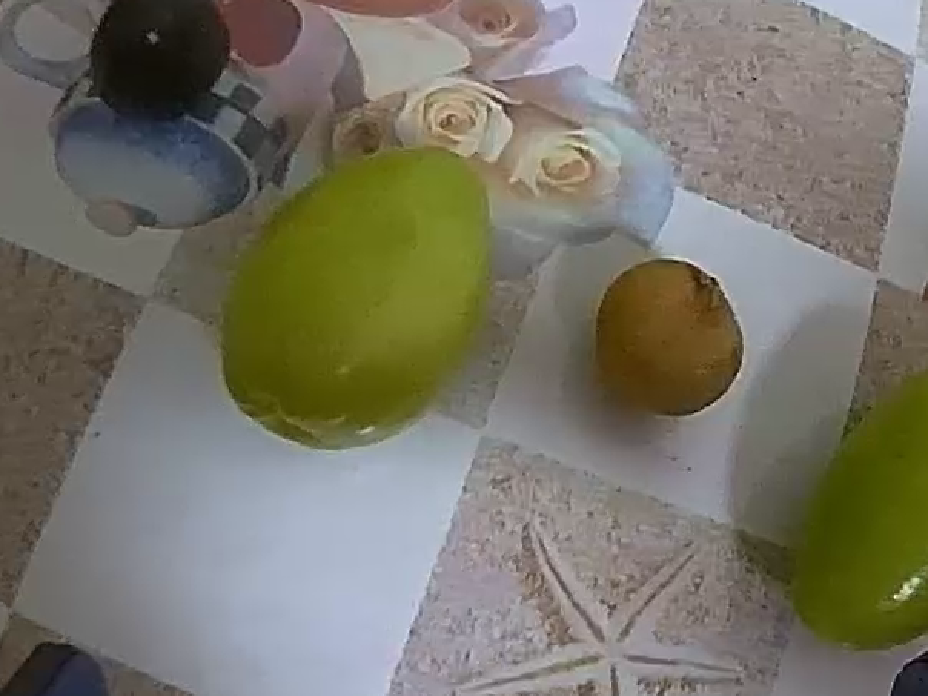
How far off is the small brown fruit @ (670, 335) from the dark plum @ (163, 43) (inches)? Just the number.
4.0
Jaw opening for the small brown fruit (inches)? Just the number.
1.0
